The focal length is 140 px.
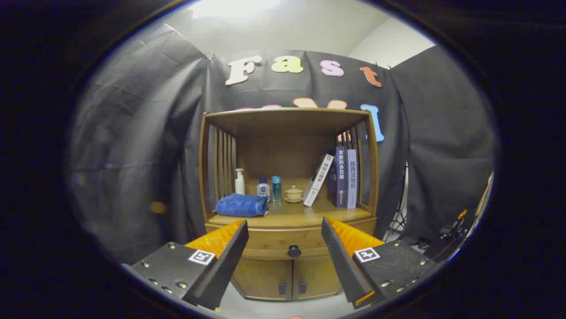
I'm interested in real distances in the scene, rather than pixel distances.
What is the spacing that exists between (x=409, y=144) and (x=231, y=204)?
1.252 metres

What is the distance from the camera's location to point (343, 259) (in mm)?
67

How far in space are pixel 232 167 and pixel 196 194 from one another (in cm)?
31.6

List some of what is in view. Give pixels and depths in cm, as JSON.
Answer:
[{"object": "drawer knob", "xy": [294, 251], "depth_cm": 31.9}, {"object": "leaning white book", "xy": [318, 180], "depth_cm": 56.5}, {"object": "dark book", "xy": [340, 177], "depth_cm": 51.8}]

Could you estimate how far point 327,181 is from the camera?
0.673 m

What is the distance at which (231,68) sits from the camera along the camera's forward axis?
0.821 metres

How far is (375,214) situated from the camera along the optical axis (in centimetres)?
38.1

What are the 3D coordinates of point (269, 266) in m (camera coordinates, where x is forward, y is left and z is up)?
(0.339, 0.051, -0.356)

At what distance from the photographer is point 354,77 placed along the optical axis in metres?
0.838

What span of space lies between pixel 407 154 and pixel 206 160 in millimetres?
1268

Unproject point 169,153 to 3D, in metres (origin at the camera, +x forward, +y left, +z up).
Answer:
(0.591, 0.632, 0.074)

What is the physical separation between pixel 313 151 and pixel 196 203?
0.743 metres

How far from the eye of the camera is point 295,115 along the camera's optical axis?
1.445 feet

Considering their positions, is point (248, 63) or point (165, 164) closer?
point (165, 164)

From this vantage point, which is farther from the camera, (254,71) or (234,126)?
(254,71)

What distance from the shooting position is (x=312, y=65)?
0.835 meters

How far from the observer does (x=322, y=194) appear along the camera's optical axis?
0.699 m

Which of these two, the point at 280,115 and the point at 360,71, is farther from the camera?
the point at 360,71
